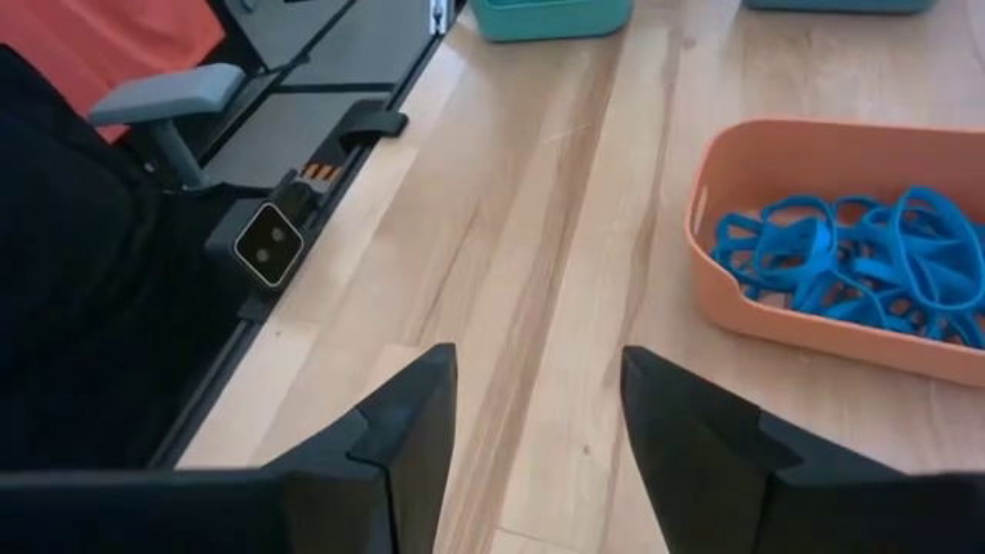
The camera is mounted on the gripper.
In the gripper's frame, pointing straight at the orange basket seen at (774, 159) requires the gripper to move up.
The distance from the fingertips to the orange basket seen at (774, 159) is 22.0 centimeters.
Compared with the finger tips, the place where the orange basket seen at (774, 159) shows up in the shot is higher.
